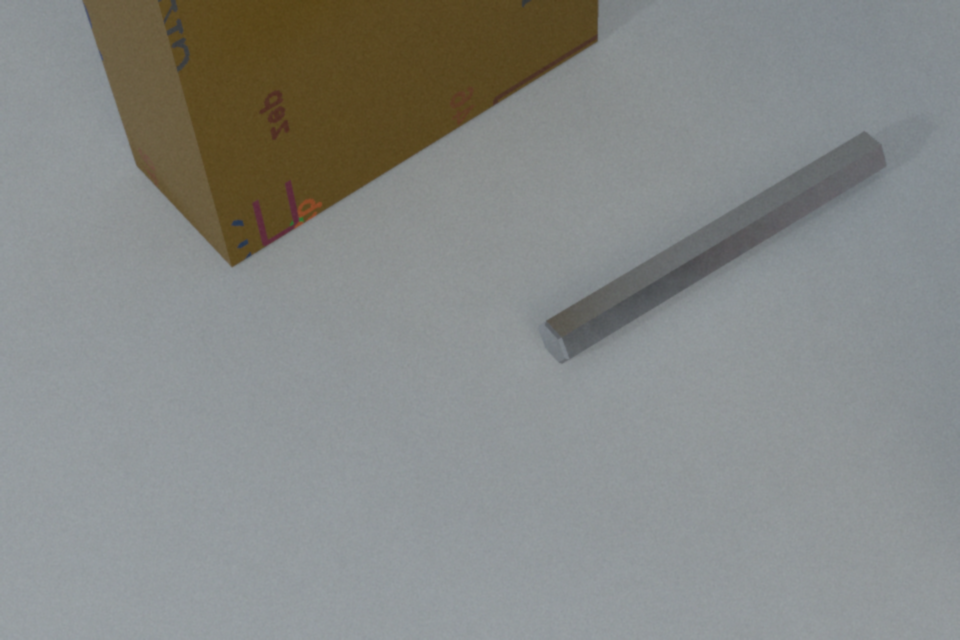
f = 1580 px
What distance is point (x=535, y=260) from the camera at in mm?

307

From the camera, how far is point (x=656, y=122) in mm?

328

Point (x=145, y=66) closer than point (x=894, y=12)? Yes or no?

Yes.

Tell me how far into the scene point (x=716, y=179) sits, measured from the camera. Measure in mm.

318

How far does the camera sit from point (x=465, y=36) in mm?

311

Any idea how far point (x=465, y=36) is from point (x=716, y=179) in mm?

58

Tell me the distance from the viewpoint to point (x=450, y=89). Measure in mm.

319

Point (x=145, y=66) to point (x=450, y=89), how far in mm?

66

